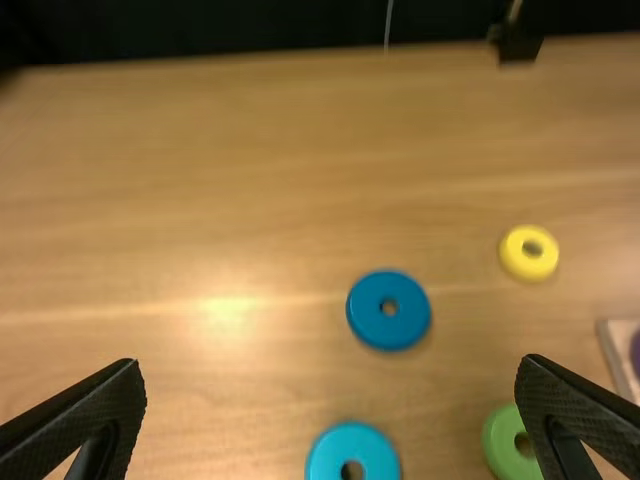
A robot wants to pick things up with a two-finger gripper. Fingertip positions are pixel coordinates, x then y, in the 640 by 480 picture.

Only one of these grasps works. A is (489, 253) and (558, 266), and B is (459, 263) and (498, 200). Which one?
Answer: A

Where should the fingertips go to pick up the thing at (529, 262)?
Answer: [[490, 235], [561, 284]]

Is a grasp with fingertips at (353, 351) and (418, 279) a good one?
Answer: Yes

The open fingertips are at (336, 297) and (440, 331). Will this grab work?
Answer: Yes

